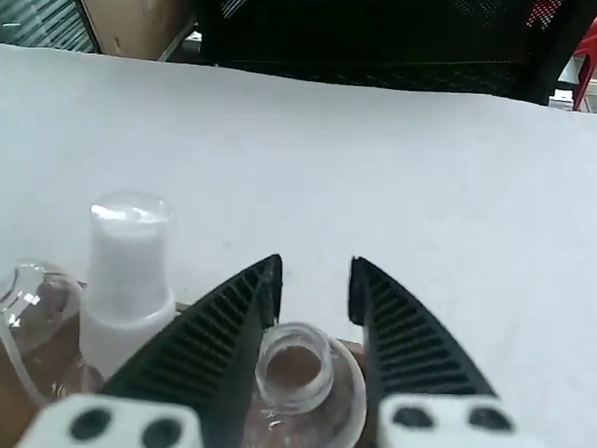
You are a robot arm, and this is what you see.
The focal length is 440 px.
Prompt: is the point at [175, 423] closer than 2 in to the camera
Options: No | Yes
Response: No

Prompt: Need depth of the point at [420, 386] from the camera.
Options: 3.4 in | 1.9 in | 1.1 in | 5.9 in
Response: 3.4 in

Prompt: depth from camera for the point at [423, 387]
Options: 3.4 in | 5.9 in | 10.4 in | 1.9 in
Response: 3.4 in

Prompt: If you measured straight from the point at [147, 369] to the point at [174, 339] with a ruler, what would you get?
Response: 0.4 in

